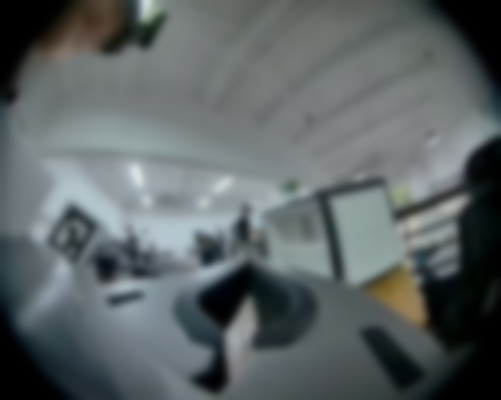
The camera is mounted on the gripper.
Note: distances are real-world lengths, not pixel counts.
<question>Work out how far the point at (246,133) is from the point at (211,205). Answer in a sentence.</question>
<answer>Going straight from the point at (246,133) to the point at (211,205) covers 3.89 m.</answer>
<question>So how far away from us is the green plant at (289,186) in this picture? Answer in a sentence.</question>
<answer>Looking through the camera, the green plant at (289,186) is about 0.72 m away.</answer>
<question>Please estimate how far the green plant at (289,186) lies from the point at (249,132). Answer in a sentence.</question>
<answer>The estimated distance from the point at (249,132) to the green plant at (289,186) is 2.06 m.</answer>
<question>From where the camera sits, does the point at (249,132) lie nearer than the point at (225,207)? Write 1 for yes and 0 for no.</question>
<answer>1</answer>
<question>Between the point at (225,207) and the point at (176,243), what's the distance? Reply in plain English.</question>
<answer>Straight-line distance, the point at (225,207) to the point at (176,243): 2.77 m.</answer>
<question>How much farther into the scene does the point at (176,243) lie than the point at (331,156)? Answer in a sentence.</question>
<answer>The depth of the point at (176,243) exceeds that of the point at (331,156) by 0.88 m.</answer>
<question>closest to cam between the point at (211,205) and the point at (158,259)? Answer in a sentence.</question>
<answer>Out of the point at (211,205) and the point at (158,259), closest to the camera is the point at (158,259).</answer>
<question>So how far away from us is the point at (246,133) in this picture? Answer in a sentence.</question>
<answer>The estimated depth of the point at (246,133) from the camera is 2.21 m.</answer>
